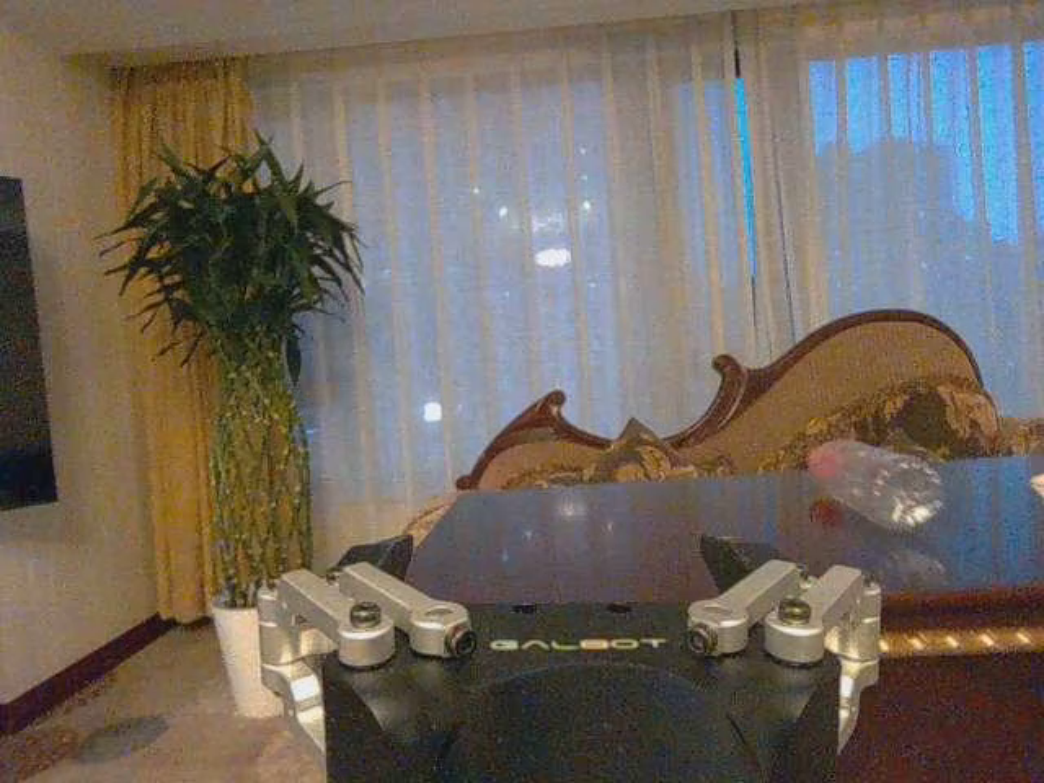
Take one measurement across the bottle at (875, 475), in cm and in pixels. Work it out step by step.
Real span ≈ 6.5 cm
Edges: (865, 516), (883, 448)
Apparent span = √((883 − 865)² + (516 − 448)²) = 70 px
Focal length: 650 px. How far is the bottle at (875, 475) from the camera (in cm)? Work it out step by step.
Depth = focal length × real span / apparent span = 650 × 6.5 / 70 = 60.4 cm
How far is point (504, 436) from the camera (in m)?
2.140
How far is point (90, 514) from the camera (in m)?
2.381
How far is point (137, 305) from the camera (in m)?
2.635
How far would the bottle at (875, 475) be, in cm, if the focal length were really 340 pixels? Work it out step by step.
Depth = focal length × real span / apparent span = 340 × 6.5 / 70 = 31.6 cm
